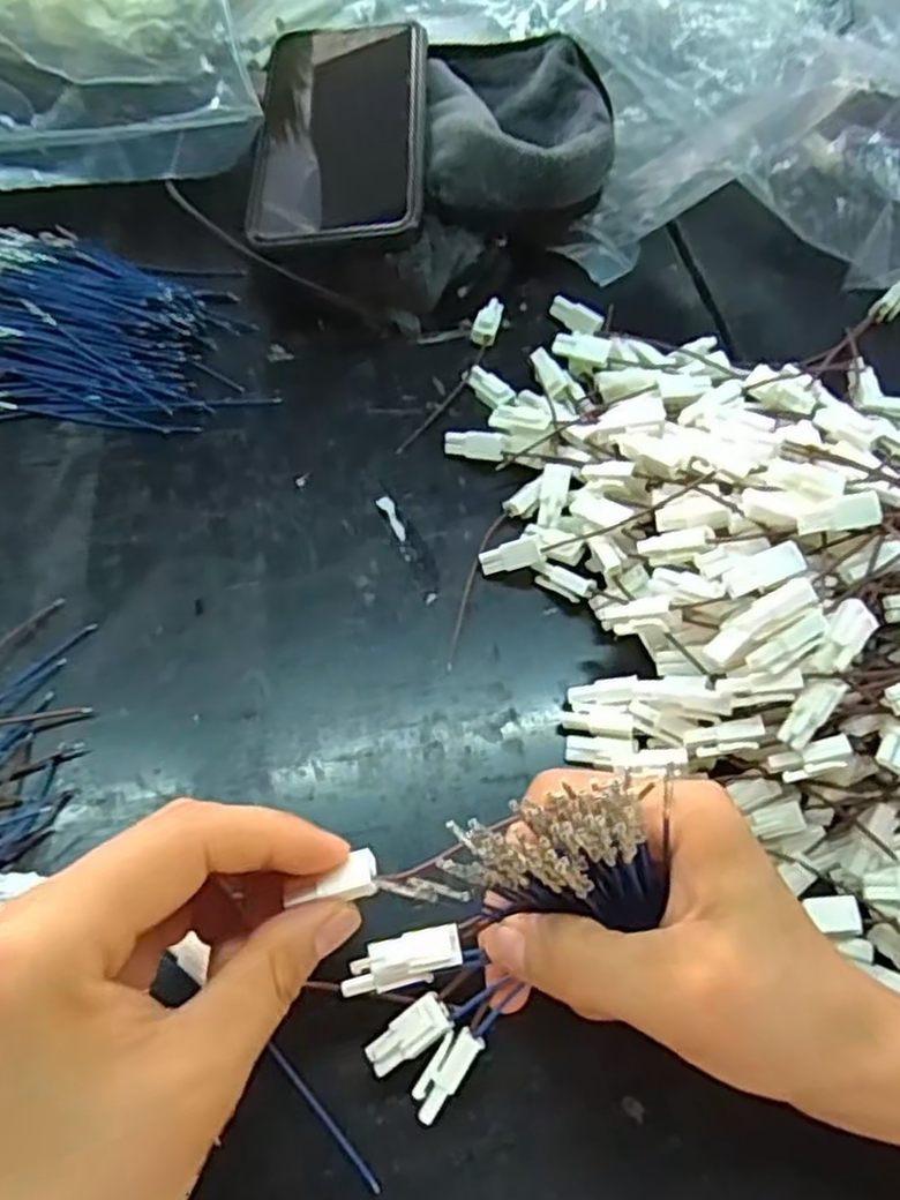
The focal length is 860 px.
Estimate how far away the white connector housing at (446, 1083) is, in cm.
23.5
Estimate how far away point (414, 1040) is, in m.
0.237
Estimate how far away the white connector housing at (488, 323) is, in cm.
39.2
